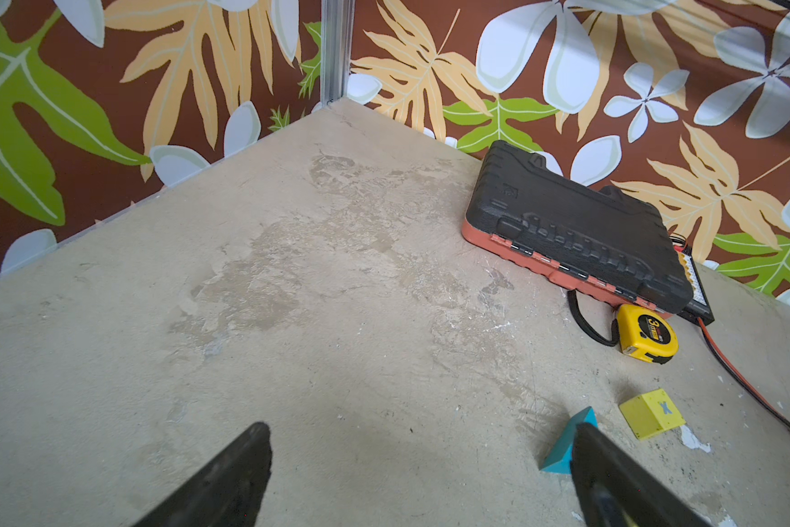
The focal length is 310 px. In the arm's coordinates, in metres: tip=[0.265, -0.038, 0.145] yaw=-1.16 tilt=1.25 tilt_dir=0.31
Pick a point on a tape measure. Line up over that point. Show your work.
Tape measure: pixel (645, 337)
Going straight down, the gripper lands at: (358, 516)
Offset right in the picture: about 0.275 m
Offset up in the picture: about 0.141 m
Picture right, in the arm's axes = (cos(yaw), sin(yaw)) = (cos(-1.16), sin(-1.16)) = (0.399, -0.917)
Picture up, in the arm's axes = (-sin(yaw), cos(yaw)) = (0.917, 0.399)
Move = offset right * picture right + offset up * picture up = 0.275 * (0.399, -0.917) + 0.141 * (0.917, 0.399) = (0.239, -0.196) m
Goal = tip + move = (0.265, -0.038) + (0.239, -0.196) = (0.504, -0.234) m
Distance to move = sqrt(0.239^2 + (-0.196)^2) = 0.309 m
Lined up already (within 0.02 m)? 0.309 >= 0.02, so no
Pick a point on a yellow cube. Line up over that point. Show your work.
Yellow cube: pixel (651, 414)
Going straight down, the gripper lands at: (358, 516)
Offset right in the picture: about 0.234 m
Offset up in the picture: about 0.065 m
Picture right, in the arm's axes = (cos(yaw), sin(yaw)) = (cos(-1.16), sin(-1.16)) = (0.399, -0.917)
Picture up, in the arm's axes = (-sin(yaw), cos(yaw)) = (0.917, 0.399)
Move = offset right * picture right + offset up * picture up = 0.234 * (0.399, -0.917) + 0.065 * (0.917, 0.399) = (0.153, -0.189) m
Goal = tip + move = (0.265, -0.038) + (0.153, -0.189) = (0.418, -0.227) m
Distance to move = sqrt(0.153^2 + (-0.189)^2) = 0.243 m
Lined up already (within 0.02 m)? 0.243 >= 0.02, so no
